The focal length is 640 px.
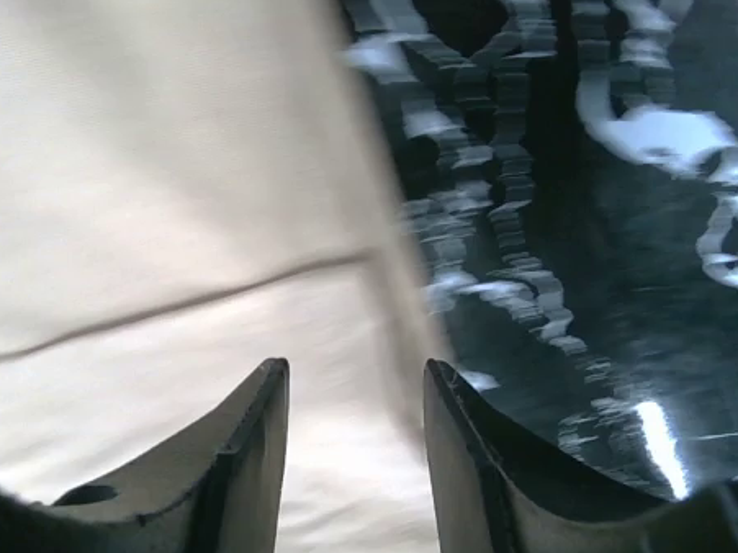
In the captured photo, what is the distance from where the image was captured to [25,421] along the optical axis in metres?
0.24

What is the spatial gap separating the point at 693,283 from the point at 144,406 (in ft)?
0.59

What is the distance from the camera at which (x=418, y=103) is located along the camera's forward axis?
0.16 m

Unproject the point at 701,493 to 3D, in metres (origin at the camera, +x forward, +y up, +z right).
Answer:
(0.035, -0.012, 0.019)

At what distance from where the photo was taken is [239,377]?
0.691ft

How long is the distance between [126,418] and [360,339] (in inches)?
3.88

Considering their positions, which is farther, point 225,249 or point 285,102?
point 225,249

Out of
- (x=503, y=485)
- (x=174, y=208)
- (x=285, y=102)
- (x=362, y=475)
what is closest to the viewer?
(x=503, y=485)

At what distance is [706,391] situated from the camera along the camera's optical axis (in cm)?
18.3

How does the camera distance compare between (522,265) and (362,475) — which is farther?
(362,475)

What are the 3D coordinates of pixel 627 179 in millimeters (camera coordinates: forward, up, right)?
(158, 24, 63)

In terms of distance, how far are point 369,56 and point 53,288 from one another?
13.0cm

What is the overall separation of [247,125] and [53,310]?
10.1 cm

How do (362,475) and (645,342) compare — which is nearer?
(645,342)

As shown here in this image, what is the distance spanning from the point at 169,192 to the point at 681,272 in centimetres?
14.1

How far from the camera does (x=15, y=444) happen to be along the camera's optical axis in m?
0.25

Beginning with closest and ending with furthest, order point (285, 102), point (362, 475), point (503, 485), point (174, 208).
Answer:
point (503, 485) → point (285, 102) → point (174, 208) → point (362, 475)

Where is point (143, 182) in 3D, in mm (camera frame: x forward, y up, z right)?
(183, 27, -65)

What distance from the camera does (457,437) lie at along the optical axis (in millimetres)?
99

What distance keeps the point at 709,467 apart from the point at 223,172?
0.559ft

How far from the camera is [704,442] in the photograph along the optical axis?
192 mm

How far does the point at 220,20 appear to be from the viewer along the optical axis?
15.7 centimetres

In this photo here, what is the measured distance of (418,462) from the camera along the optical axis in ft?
0.71
